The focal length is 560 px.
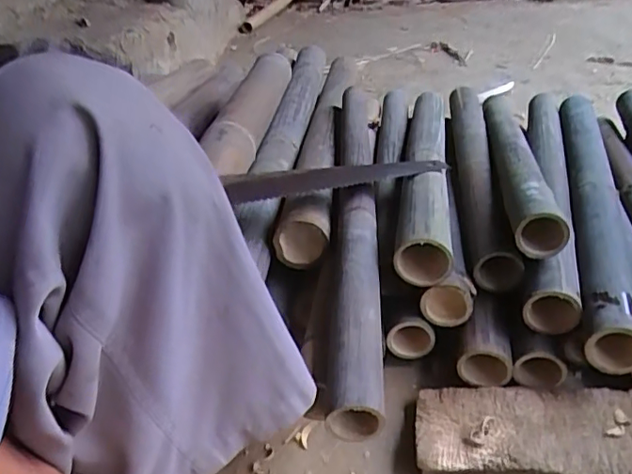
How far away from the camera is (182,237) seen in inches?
11.86

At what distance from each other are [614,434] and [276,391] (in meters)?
0.356

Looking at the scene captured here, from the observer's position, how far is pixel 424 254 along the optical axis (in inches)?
23.44

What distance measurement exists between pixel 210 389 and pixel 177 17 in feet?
5.746

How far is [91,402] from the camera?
0.290 m

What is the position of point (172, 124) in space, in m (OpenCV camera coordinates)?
(-0.070, -0.055, 0.280)

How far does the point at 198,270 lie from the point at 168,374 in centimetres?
6.7

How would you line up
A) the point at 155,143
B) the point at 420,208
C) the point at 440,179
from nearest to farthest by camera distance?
the point at 155,143, the point at 420,208, the point at 440,179

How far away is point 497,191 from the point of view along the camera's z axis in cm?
67.4

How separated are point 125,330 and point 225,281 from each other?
0.206 feet

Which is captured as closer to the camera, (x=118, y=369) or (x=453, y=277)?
(x=118, y=369)

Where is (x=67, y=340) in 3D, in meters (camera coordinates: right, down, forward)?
(-0.114, 0.048, 0.266)

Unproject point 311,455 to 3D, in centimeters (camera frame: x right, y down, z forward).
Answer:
(-0.4, 23.4, 59.9)

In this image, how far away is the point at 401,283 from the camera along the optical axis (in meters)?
0.637

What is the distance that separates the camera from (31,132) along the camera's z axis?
0.234m

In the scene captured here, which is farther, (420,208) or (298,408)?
(420,208)

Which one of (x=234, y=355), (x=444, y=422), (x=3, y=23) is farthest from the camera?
(x=3, y=23)

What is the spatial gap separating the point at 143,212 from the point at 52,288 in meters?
0.051

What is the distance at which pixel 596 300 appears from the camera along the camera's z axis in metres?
0.545

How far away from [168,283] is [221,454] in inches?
5.96

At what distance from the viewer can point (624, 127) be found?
918 mm

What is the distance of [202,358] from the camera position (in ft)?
1.155

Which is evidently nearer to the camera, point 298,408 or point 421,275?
point 298,408
